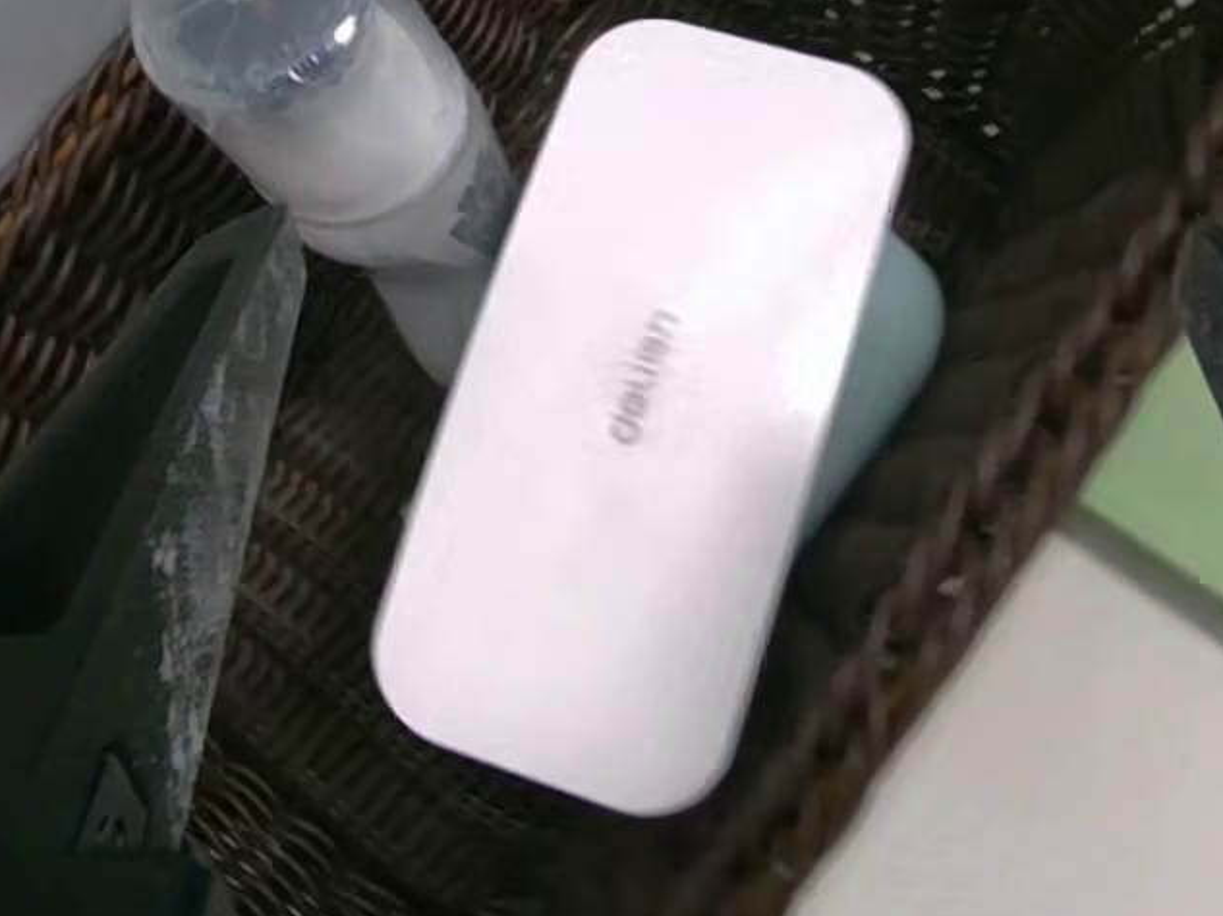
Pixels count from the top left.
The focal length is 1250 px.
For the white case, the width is 6.2 cm.
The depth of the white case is 21.0 cm.
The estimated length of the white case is 13.2 cm.
